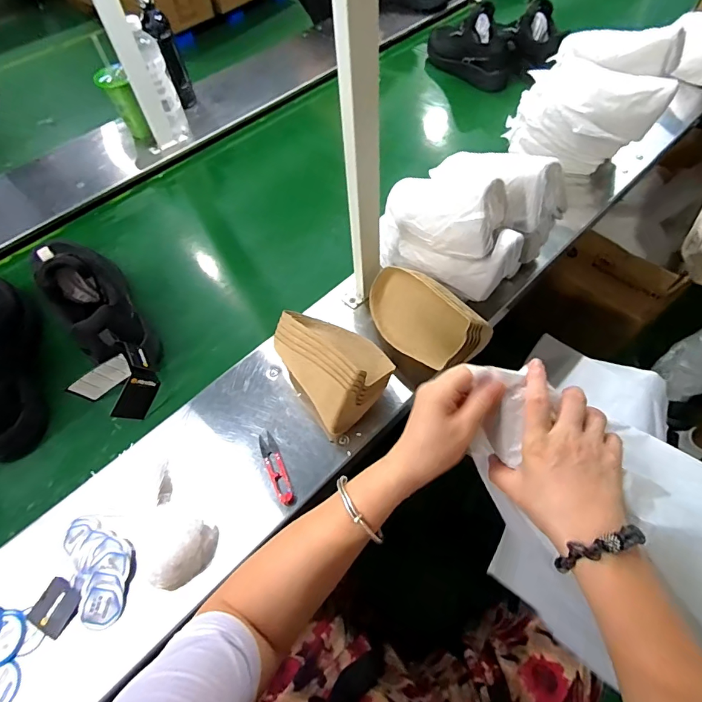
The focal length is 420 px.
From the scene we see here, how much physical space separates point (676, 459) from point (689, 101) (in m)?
1.024

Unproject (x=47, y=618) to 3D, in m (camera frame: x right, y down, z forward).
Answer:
(-0.351, 0.310, 0.479)

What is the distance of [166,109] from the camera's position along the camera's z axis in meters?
0.923

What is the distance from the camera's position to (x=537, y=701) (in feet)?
1.790

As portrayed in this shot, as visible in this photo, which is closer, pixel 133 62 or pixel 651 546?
pixel 651 546

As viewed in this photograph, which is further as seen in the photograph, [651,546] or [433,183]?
[433,183]

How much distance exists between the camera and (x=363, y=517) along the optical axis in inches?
14.46

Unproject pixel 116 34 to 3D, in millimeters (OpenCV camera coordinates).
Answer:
(-437, -589, 779)

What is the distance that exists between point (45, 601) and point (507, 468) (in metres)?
0.548

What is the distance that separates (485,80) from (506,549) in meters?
1.073

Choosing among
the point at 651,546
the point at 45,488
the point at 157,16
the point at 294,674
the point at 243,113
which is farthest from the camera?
the point at 243,113

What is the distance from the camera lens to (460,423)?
14.12 inches

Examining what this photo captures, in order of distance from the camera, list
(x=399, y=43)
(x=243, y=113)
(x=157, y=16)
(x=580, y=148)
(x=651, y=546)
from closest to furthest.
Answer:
(x=651, y=546), (x=580, y=148), (x=157, y=16), (x=243, y=113), (x=399, y=43)

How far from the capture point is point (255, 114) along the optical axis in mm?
1027

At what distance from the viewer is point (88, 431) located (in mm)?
624

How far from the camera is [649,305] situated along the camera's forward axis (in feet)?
3.790

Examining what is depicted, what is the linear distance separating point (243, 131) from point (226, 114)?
73mm

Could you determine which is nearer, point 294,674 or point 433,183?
point 294,674

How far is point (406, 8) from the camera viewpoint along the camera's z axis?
129.7 centimetres

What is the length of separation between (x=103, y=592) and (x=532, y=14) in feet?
4.626

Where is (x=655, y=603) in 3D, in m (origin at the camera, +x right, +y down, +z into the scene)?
(0.212, 0.177, 0.289)

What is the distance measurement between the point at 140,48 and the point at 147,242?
1.253ft

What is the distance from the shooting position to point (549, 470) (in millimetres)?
343
